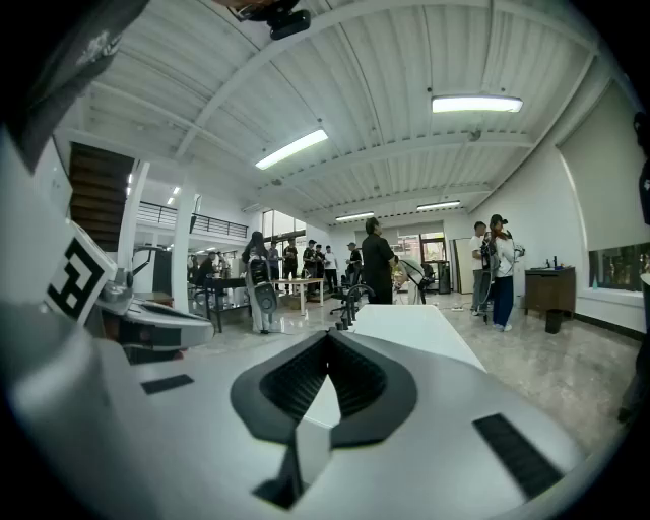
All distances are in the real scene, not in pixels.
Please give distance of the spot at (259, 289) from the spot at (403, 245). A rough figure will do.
around 4.9 metres
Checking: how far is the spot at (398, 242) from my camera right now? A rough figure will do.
around 5.2 metres
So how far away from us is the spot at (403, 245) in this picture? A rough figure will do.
around 5.2 metres
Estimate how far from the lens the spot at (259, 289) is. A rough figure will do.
around 2.2 metres
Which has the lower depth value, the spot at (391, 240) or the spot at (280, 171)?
the spot at (280, 171)
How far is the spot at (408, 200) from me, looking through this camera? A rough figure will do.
around 4.2 metres
